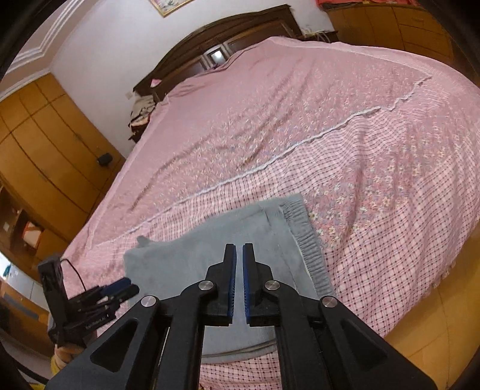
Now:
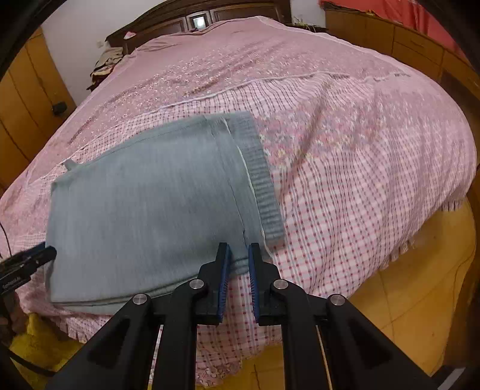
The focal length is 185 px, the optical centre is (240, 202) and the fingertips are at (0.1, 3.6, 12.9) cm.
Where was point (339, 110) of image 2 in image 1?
[378, 162]
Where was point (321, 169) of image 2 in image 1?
[366, 239]
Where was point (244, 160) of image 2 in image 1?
[299, 247]
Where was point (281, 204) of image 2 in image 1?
[335, 274]
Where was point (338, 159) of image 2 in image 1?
[380, 224]
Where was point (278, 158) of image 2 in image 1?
[329, 236]
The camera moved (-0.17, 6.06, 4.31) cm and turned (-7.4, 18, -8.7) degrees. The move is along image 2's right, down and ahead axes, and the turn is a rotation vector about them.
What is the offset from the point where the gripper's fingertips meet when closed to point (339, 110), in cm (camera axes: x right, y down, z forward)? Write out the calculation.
Same point in image 1: (378, 162)
Lens distortion: too large to triangulate
Depth ≈ 18.5 cm
Right of the camera ≈ 12.5 cm
Down from the camera ≈ -11.5 cm
From the fingertips = (right, down, depth) - fingertips = (12.5, -11.5, 18.5) - (0.1, 3.6, 12.9) = (12.4, -15.1, 5.6) cm
If I closed now, would that point be between the fingertips? no
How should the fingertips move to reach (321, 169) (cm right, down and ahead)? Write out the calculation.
Same point in image 1: (366, 239)
Lens distortion: too large to triangulate
Depth ≈ 15.2 cm
Right of the camera ≈ 7.2 cm
Down from the camera ≈ -2.9 cm
From the fingertips = (right, down, depth) - fingertips = (7.2, -2.9, 15.2) - (0.1, 3.6, 12.9) = (7.1, -6.5, 2.3) cm
If I closed now, would that point be between the fingertips? no
